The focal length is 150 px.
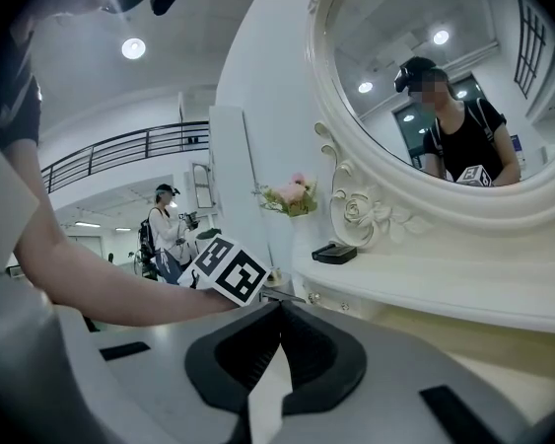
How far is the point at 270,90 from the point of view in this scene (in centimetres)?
56.9

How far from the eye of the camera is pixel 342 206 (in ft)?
1.058

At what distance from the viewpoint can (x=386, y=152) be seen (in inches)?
8.19

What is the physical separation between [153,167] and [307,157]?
3.461m

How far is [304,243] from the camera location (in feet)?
1.292

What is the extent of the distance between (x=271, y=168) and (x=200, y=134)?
332.5 cm

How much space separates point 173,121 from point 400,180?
457.8 centimetres

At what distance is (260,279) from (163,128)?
4.238 m

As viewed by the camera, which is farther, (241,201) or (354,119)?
(241,201)

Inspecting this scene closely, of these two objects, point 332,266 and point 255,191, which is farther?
point 255,191

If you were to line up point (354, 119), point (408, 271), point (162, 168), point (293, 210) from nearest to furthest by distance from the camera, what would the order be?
1. point (408, 271)
2. point (354, 119)
3. point (293, 210)
4. point (162, 168)

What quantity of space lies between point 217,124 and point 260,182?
55.5 centimetres

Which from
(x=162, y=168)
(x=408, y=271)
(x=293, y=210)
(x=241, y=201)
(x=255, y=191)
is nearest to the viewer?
(x=408, y=271)

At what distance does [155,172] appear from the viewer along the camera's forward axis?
8.178ft

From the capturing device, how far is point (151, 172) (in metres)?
2.464

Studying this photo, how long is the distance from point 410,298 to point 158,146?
163.08 inches

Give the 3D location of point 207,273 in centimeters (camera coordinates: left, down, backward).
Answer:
(8.7, 6.4, -17.0)

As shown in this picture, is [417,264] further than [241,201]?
No

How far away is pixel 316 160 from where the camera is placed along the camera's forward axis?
0.412m

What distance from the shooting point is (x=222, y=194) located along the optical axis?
909 millimetres

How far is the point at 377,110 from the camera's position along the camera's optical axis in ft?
0.699

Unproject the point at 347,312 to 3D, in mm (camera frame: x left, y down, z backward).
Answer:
(-112, 145, -203)

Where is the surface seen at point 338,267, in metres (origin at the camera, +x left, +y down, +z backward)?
(-0.113, 0.085, -0.256)
